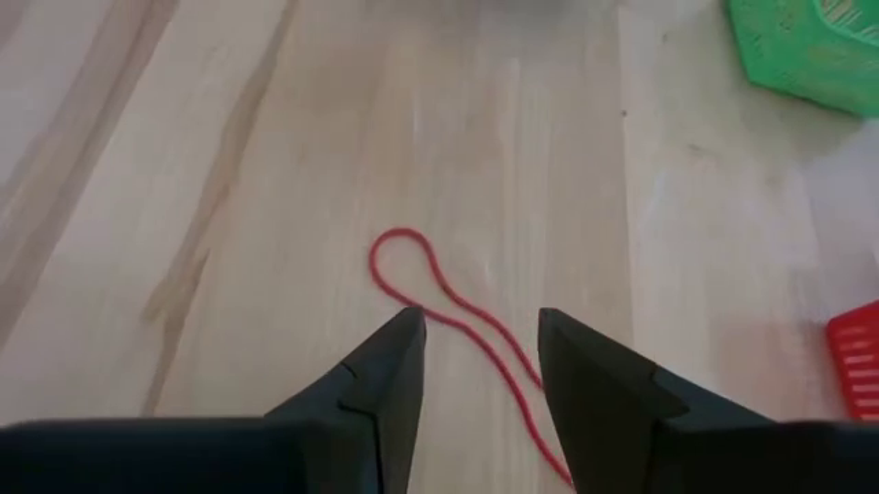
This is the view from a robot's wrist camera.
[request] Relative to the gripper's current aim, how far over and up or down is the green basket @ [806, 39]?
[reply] right: 209 mm / up: 81 mm
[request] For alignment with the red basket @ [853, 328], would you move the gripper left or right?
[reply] right
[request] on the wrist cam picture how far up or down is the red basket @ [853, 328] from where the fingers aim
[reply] down: 64 mm
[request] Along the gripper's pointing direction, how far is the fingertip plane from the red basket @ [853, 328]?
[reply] around 106 mm
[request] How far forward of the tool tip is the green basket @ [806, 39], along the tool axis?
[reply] around 200 mm
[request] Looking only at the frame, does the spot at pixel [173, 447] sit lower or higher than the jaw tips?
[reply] lower
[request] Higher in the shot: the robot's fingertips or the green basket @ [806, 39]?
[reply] the green basket @ [806, 39]
